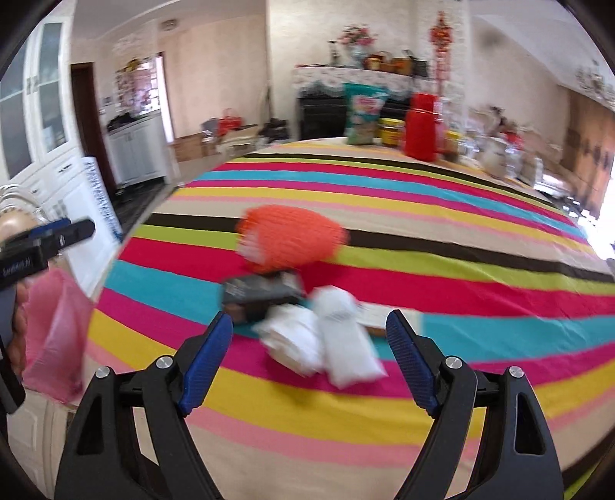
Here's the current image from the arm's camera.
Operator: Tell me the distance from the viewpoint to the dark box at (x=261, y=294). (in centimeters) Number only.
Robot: 22.8
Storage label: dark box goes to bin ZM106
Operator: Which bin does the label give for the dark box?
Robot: The label gives bin ZM106 for the dark box.
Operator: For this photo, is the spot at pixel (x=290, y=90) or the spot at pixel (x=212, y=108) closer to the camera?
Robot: spot at pixel (x=290, y=90)
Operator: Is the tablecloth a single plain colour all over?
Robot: No, the tablecloth has stripes in many colours.
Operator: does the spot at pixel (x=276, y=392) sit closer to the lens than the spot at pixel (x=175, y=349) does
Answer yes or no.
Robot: yes
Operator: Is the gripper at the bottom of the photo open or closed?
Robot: The gripper is open.
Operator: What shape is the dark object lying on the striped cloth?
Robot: It is roughly rectangular, like a box.
